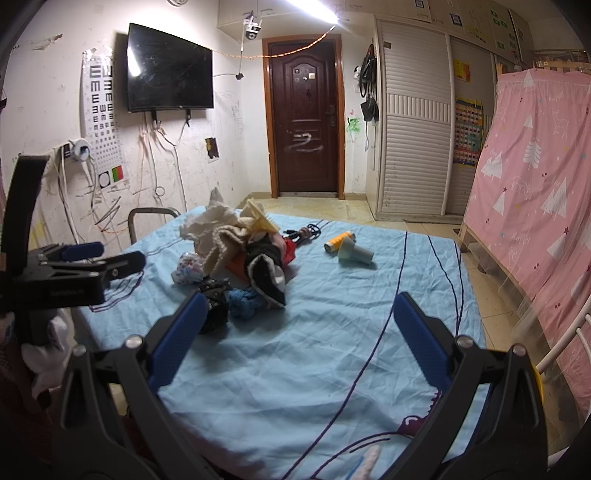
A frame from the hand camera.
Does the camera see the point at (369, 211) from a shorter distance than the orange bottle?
No.
